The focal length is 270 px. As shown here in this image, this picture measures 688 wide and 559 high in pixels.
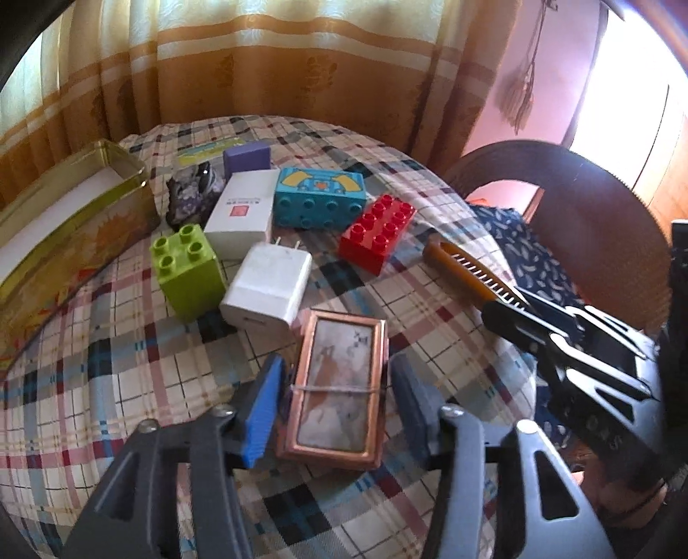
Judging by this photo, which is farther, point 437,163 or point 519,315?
point 437,163

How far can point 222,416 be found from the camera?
7.2 centimetres

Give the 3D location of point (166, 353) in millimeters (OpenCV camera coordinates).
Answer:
(-92, 32, 118)

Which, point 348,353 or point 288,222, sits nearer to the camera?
point 348,353

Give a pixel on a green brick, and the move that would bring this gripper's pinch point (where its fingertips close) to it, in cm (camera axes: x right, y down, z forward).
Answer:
(186, 271), offset (-7.0, -4.5, -2.2)

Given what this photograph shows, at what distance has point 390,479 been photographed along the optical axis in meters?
0.09

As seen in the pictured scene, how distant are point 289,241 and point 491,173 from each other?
1.517 ft

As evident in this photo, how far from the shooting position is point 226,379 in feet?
0.39

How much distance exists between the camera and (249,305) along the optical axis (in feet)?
0.40

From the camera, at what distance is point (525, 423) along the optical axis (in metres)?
0.06

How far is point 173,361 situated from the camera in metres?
0.12

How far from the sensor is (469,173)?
1.334ft

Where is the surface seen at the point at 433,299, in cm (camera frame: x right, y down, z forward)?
(6.1, 0.3, 15.9)

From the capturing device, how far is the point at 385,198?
0.622ft

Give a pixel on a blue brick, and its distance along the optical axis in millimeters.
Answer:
(320, 197), 170 millimeters

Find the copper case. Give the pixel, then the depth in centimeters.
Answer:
[338,388], 10.6 centimeters

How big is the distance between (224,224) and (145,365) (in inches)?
3.73

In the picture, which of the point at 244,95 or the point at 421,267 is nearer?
the point at 421,267

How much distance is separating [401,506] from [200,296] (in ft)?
0.45

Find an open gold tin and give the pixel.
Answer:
[73, 215]

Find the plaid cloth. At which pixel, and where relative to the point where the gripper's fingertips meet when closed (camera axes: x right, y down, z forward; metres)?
[129,344], offset (-0.120, -0.006, -0.015)

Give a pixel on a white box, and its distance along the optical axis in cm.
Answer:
(243,215), 15.2 cm

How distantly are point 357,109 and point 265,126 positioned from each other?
24.2cm
